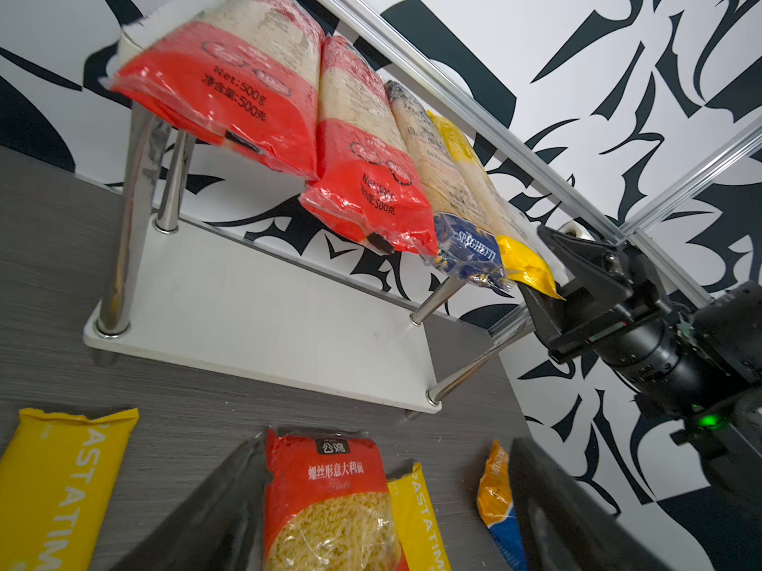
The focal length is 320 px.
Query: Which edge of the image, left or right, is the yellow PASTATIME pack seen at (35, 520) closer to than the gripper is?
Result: Left.
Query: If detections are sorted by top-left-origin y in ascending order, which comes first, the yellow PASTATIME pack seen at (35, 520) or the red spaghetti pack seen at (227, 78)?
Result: The red spaghetti pack.
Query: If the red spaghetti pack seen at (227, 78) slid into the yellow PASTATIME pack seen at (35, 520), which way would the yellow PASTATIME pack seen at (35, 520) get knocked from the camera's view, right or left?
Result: Left.
